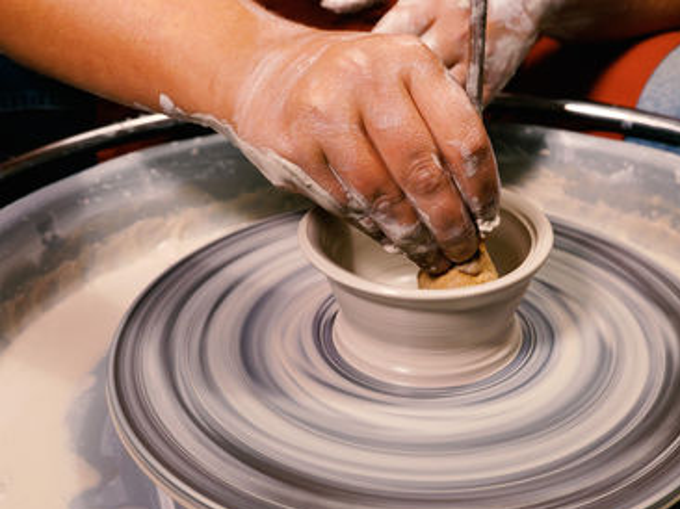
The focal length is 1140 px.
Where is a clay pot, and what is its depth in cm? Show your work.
Position in the image: (426, 316)
Edges: (339, 305), (521, 298)
Span in pixels = √((521 − 339)² + (305 − 298)²) = 182 px
Real span ≈ 8.8 cm
Depth = focal length × real span ÷ span in pixels = 1140 × 8.8 ÷ 182 = 55.1 cm
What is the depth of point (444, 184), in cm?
52.8
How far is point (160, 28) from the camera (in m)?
0.584
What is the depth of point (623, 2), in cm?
76.6
